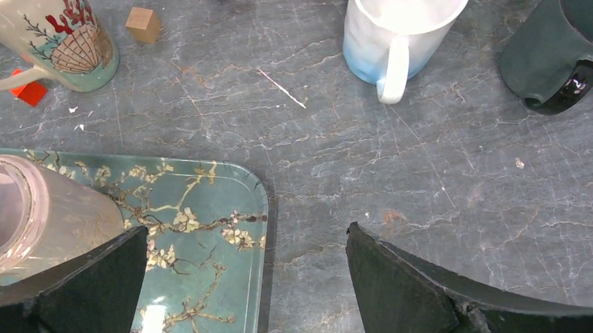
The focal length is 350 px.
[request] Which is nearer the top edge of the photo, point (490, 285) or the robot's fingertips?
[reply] The robot's fingertips
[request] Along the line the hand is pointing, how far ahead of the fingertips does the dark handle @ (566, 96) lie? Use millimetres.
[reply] 132 millimetres
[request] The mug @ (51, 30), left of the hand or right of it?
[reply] Left
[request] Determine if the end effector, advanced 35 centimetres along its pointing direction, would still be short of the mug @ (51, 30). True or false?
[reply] False
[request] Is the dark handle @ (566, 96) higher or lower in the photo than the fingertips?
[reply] Higher
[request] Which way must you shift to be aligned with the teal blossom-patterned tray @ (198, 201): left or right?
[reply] Left
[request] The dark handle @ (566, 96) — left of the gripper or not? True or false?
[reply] False
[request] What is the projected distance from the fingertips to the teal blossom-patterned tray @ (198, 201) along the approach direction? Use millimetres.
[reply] 125 millimetres
